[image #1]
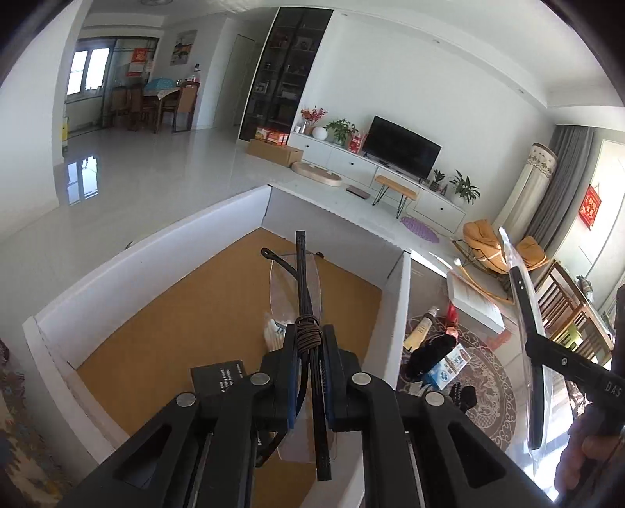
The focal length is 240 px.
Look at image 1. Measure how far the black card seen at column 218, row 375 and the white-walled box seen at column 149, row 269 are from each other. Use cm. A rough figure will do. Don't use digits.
Seventeen centimetres

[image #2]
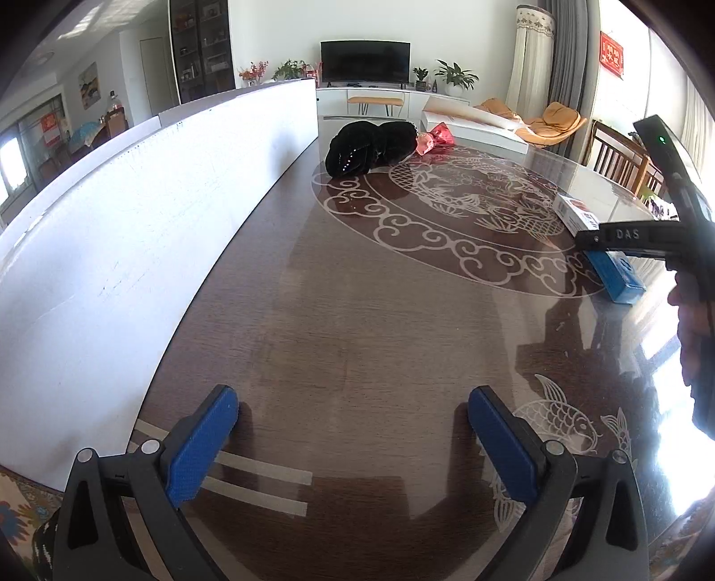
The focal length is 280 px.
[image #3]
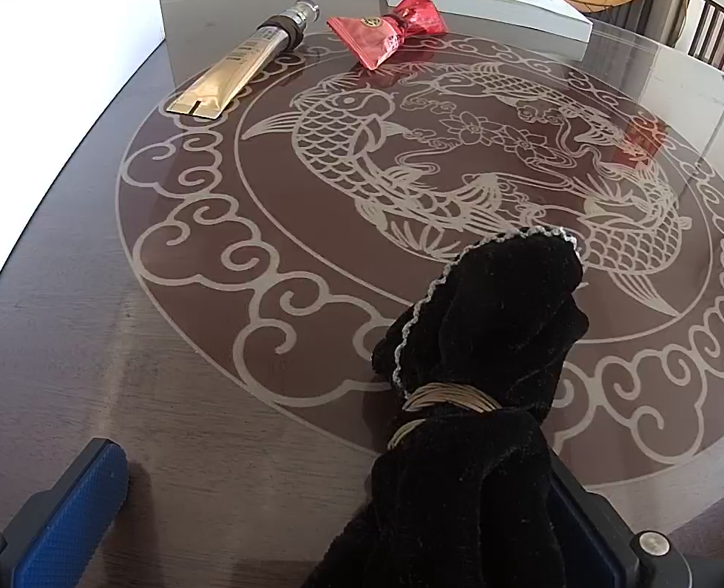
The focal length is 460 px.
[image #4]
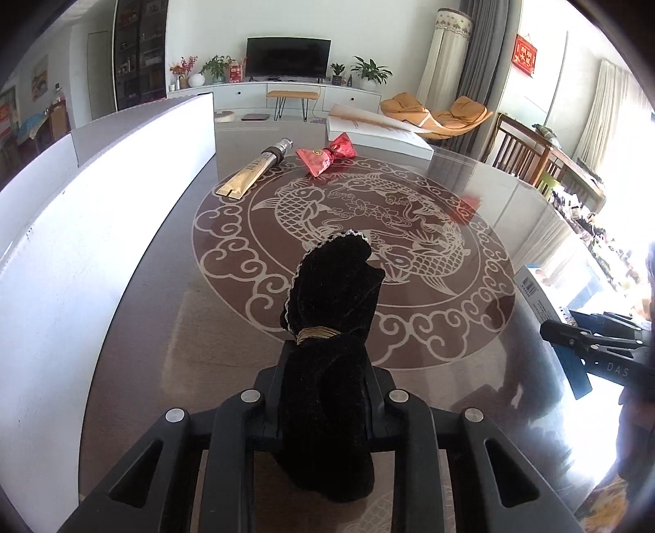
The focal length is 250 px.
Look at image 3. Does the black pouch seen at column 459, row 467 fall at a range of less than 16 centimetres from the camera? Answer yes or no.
Yes

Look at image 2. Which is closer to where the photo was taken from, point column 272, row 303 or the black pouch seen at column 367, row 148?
Point column 272, row 303

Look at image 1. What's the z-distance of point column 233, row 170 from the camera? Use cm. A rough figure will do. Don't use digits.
Two hundred thirty-nine centimetres

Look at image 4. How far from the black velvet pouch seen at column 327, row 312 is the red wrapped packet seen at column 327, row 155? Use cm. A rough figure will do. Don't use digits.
Twenty-six centimetres

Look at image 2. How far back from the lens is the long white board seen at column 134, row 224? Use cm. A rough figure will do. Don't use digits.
Ten centimetres

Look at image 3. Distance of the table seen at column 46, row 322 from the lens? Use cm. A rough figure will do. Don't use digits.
Thirteen centimetres

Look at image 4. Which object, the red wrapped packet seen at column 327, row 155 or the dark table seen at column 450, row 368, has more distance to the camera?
The red wrapped packet

